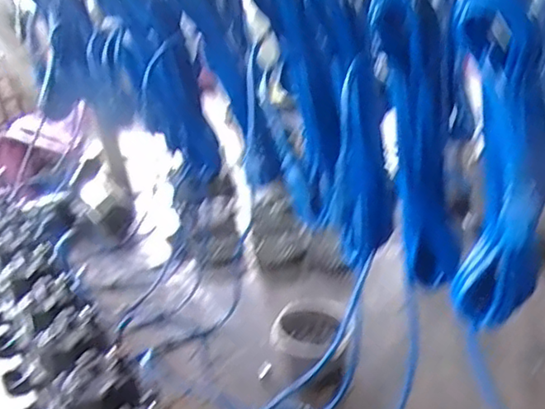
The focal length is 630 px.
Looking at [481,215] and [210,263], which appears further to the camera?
[210,263]

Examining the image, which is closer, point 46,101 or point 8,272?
point 8,272

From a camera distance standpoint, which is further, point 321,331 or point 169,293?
point 169,293

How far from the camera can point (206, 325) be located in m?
1.259

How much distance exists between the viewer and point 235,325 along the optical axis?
4.170ft

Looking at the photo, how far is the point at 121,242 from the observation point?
5.549 feet

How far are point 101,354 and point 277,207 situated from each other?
849 millimetres

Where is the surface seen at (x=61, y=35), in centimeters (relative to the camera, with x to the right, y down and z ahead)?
(-47.9, -38.5, 141.9)

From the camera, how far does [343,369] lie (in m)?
1.017

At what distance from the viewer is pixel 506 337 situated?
106.8 cm

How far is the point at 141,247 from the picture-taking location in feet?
5.564

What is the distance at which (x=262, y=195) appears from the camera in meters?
1.675

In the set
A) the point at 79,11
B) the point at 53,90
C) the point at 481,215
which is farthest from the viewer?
the point at 53,90

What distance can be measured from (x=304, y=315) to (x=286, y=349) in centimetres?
7.0

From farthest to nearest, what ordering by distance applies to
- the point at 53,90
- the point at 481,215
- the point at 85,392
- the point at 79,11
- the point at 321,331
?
the point at 53,90, the point at 79,11, the point at 321,331, the point at 85,392, the point at 481,215

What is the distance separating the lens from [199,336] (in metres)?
1.237

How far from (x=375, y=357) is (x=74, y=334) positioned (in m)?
0.472

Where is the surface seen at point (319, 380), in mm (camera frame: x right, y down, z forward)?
(76, 283, 1013)

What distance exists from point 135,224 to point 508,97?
135.9 cm

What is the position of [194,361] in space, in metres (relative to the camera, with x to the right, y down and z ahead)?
(-0.148, 0.298, 1.199)

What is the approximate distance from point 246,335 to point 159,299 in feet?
1.007

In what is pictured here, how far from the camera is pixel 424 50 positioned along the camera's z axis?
561 millimetres

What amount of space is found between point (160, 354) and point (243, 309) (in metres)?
0.191
